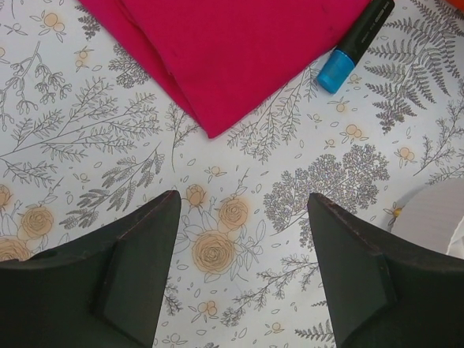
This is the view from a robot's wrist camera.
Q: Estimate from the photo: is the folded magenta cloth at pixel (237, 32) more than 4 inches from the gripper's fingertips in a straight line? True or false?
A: true
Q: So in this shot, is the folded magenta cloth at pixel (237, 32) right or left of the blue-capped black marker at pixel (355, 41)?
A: left
